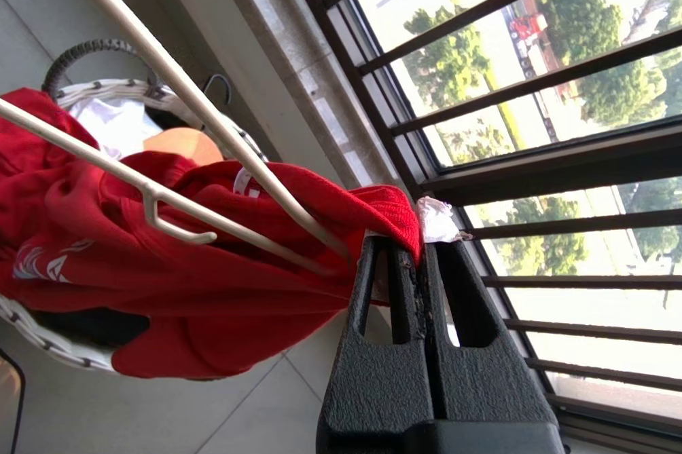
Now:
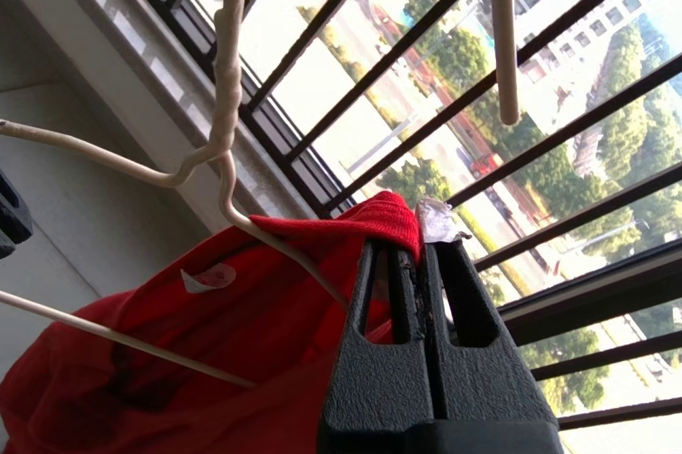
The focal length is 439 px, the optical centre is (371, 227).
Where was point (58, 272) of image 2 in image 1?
[32, 62]
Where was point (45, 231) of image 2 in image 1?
[16, 11]
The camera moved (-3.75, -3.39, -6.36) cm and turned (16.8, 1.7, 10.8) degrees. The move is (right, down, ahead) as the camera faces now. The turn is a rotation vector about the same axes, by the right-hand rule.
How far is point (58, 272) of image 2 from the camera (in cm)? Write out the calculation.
Same point in image 1: (32, 62)
Lens distortion: small
Corrected for the turn = (32, 62) rotated by (-16.8, -1.7, -10.8) degrees = (13, 260)
Disparity in x = 13 − 58 = -45 px
Pixels from centre = 13 − 371 = -358 px
Depth = (focal length × move right − pixels from centre × move ahead) / disparity = (439 × (-3.75) − (-358) × (-6.36)) / (-45) = (-1646.25 − 2276.88) / (-45) = -3923.13 / (-45) = 87.2 cm
